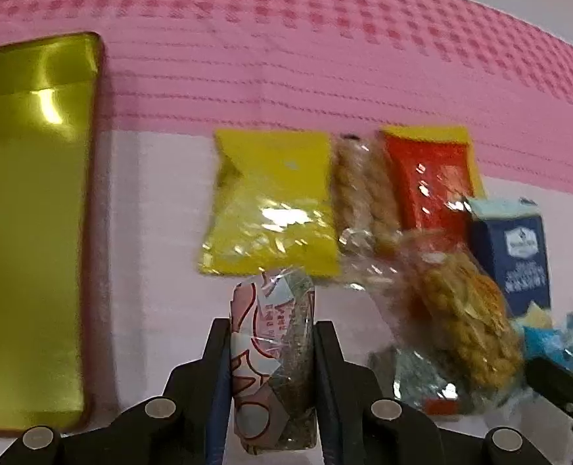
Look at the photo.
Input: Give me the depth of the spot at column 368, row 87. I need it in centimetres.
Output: 30.4 cm.
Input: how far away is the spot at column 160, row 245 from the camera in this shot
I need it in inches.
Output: 8.5 in.
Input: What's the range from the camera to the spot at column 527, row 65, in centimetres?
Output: 38.0 cm.
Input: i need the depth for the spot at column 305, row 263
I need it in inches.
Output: 8.4 in.
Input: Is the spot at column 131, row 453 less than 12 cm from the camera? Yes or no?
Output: Yes.
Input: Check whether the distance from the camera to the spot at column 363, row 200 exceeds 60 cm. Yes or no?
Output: No.
